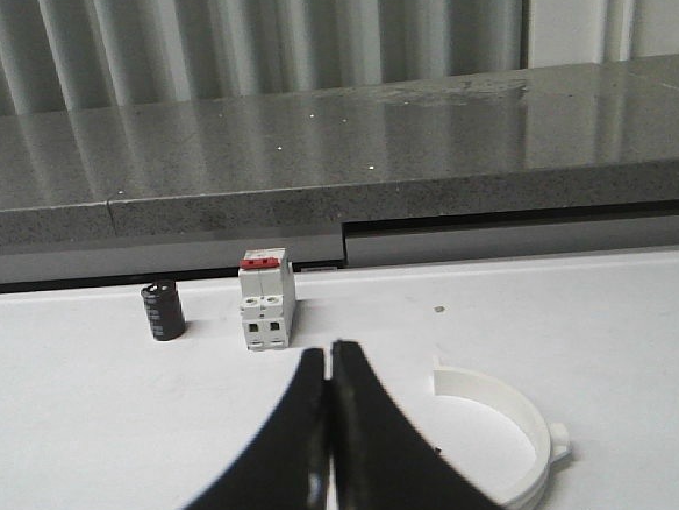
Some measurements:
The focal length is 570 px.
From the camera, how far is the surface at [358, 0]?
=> Approx. 0.97 m
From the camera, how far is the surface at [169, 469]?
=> Approx. 0.37 m
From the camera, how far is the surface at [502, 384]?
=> Approx. 0.38 m
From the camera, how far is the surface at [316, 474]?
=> Approx. 0.07 m
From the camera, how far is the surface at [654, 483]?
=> Approx. 0.33 m
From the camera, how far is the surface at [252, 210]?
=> Approx. 0.56 m
